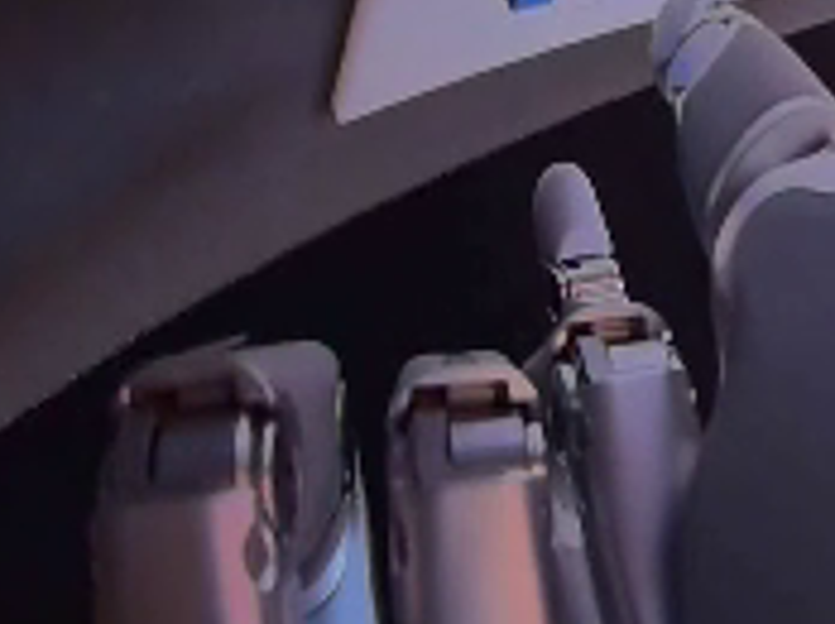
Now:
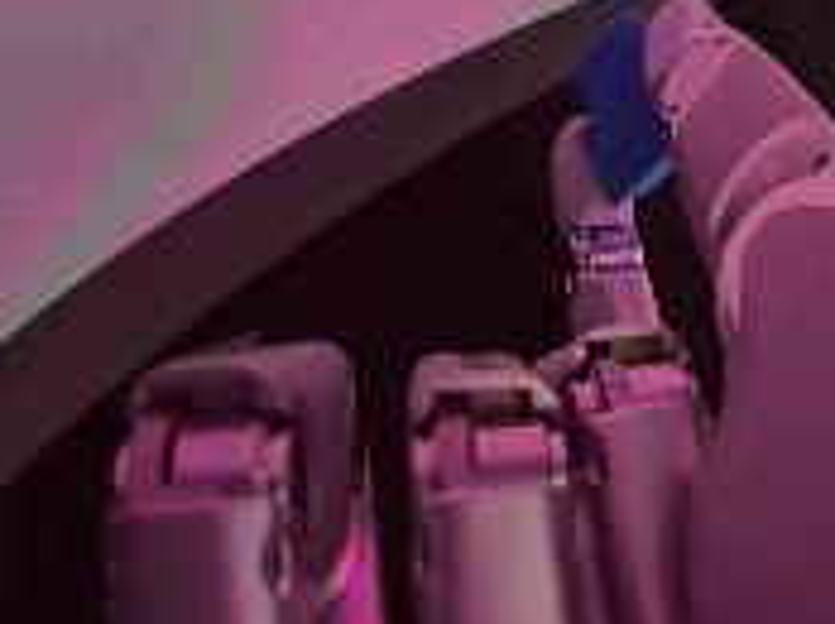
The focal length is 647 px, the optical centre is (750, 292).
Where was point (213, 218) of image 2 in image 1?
[499, 87]
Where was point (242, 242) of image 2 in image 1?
[496, 120]
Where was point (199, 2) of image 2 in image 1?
out of view
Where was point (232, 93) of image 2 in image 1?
out of view
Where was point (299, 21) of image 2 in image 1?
out of view
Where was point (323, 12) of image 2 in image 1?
out of view
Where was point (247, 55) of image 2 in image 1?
out of view
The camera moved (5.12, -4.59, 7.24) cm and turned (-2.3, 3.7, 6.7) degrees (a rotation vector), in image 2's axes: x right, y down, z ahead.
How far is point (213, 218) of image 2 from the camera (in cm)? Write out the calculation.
In image 1: (499, 87)
Lens distortion: too large to triangulate
Depth ≈ 17.4 cm
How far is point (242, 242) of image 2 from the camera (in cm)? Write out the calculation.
In image 1: (496, 120)
Lens distortion: too large to triangulate
Depth ≈ 20.6 cm
